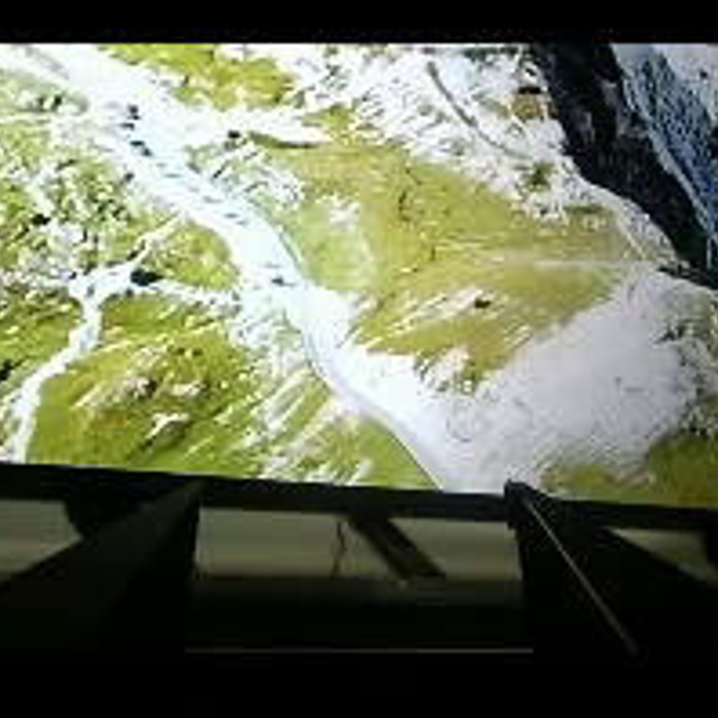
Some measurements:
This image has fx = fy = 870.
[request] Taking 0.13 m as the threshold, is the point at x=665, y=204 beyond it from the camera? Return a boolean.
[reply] True
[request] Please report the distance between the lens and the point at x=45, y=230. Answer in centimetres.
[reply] Around 24.1 cm
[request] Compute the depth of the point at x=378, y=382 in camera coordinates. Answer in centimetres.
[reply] Around 28.0 cm
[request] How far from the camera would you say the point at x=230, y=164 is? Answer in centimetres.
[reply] Around 25.9 cm
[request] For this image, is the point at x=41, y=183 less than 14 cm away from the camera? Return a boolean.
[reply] False
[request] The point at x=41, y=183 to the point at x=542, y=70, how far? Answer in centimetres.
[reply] Around 16.4 cm
